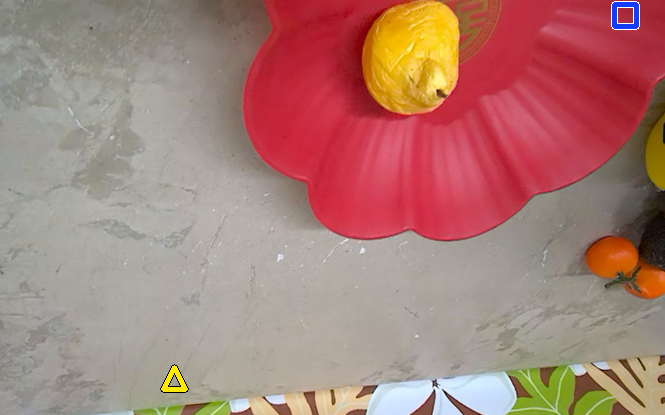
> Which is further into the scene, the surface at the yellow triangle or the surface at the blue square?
The surface at the yellow triangle
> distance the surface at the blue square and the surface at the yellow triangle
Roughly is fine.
Approximately 46 cm
